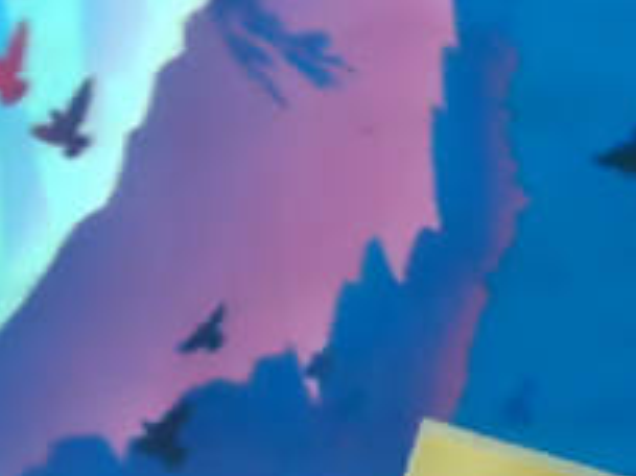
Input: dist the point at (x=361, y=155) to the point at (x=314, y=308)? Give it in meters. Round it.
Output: about 0.04 m
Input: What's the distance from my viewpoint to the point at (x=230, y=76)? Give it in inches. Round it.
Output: about 14 in
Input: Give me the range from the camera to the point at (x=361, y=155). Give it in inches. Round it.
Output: about 13 in
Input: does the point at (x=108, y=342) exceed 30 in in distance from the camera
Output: no
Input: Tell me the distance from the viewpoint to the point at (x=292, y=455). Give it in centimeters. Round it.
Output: about 34 cm
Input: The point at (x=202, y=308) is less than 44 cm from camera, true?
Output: yes
